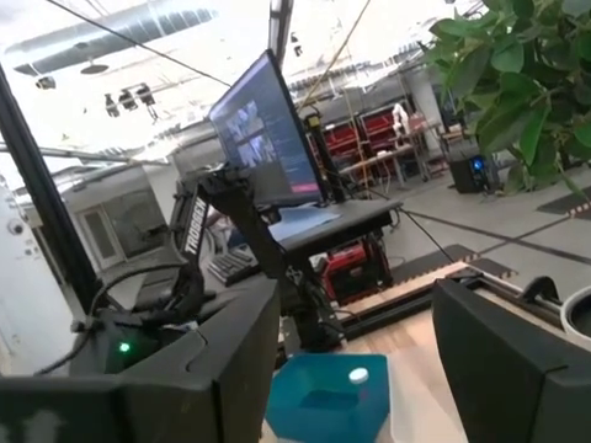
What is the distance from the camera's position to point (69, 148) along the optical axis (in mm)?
4784

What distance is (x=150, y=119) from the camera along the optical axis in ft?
16.005

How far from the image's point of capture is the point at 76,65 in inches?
147.78

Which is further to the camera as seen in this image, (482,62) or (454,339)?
(482,62)

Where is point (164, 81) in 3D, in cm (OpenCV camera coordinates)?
(-154.3, -165.1, 477.6)

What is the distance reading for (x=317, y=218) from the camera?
1.520 m

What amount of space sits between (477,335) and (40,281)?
5.111m

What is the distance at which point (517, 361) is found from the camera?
0.206 ft

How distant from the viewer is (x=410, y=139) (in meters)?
5.669

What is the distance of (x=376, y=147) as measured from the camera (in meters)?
5.665

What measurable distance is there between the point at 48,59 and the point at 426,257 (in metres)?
3.927

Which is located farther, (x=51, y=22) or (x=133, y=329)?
(x=51, y=22)

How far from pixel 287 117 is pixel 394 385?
777mm

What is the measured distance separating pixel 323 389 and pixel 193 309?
1.013 ft

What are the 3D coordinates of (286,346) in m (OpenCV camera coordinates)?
(-0.018, 0.257, 0.819)

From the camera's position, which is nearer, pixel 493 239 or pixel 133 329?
pixel 133 329

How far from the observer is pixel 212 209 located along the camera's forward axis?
2.043 ft

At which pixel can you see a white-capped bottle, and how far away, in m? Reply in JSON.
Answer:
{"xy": [357, 377], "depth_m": 0.564}
